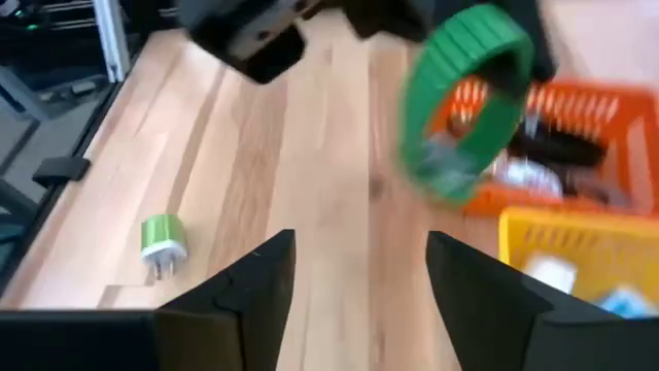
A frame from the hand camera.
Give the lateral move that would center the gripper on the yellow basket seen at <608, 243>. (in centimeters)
right by 15.9

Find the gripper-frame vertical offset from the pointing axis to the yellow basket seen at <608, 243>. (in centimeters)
down by 4.8

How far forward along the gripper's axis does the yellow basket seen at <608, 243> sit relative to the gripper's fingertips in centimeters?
8.2

